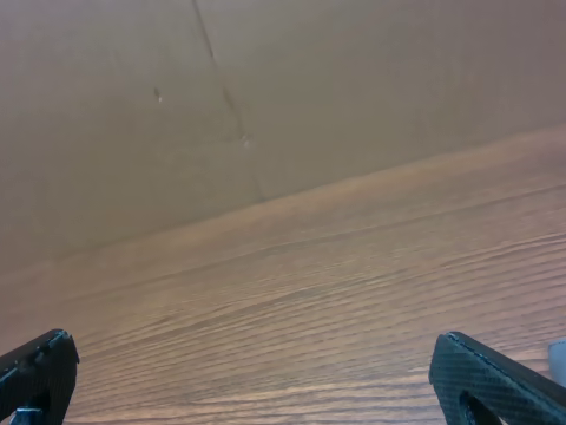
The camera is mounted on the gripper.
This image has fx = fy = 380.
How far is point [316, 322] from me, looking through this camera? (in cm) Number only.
36.5
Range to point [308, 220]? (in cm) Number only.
54.8
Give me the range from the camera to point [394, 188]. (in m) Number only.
0.552
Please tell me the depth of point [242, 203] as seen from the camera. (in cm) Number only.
65.5
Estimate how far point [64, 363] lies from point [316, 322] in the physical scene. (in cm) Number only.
29.9
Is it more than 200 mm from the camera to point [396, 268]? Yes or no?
Yes
